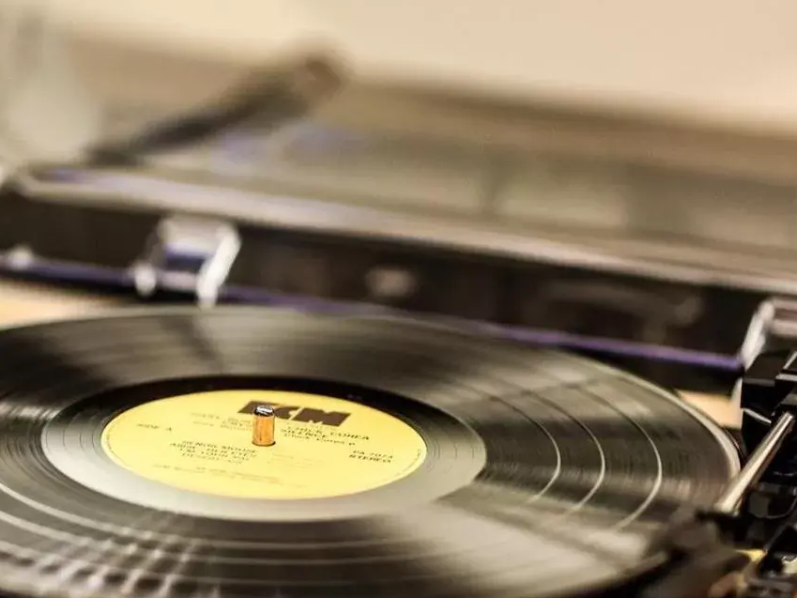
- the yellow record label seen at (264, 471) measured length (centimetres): 10.8
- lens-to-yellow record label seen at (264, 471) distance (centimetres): 99.2
